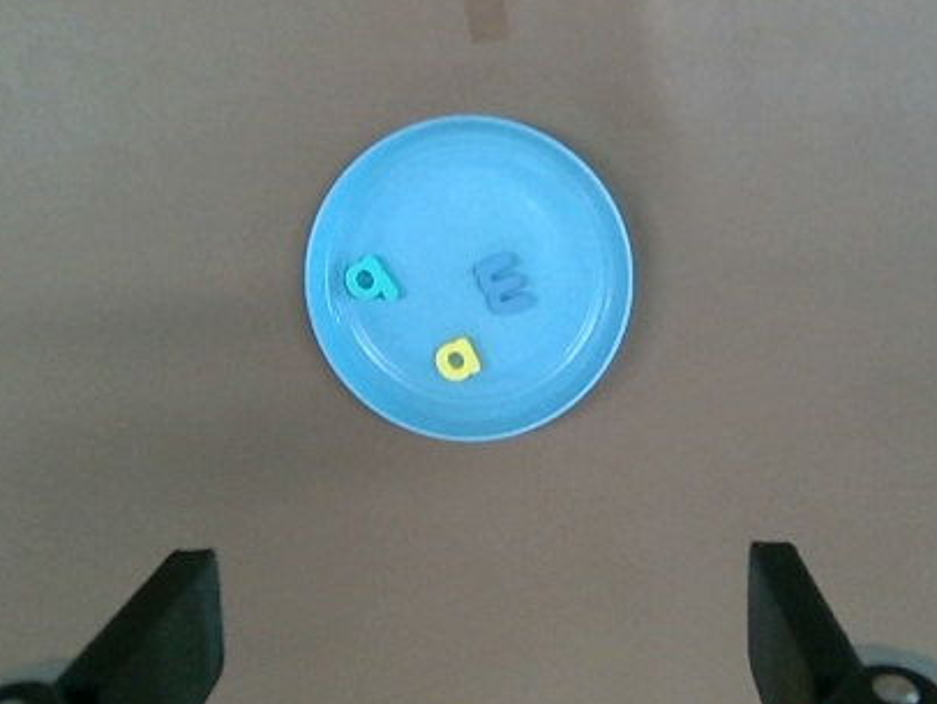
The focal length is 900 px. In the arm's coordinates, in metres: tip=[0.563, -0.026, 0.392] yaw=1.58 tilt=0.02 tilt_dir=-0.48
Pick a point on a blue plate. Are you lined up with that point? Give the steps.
Blue plate: at (469, 250)
Spot straight below the gripper: (534, 260)
Error right in the picture ≈ -0.040 m
Error up in the picture ≈ 0.007 m
Picture right, in the arm's axes = (cos(yaw), sin(yaw)) = (cos(1.58), sin(1.58)) = (-0.009, 1.000)
Picture up, in the arm's axes = (-sin(yaw), cos(yaw)) = (-1.000, -0.009)
Move = error right × picture right + error up × picture up = -0.040 × (-0.009, 1.000) + 0.007 × (-1.000, -0.009) = (-0.007, -0.040) m
Goal = tip + move = (0.563, -0.026) + (-0.007, -0.040) = (0.556, -0.066) m
Distance to move = √((-0.007)² + (-0.040)²) = 0.041 m
Lined up (within 0.02 m)? 0.041 ≥ 0.02, so no
